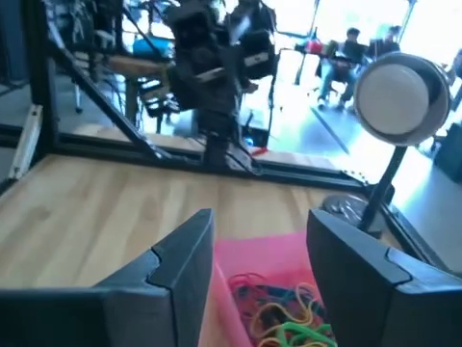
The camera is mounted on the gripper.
**Can you tell me the distance from the gripper's fingers to the pink bin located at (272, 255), in cm?**
37.4 centimeters

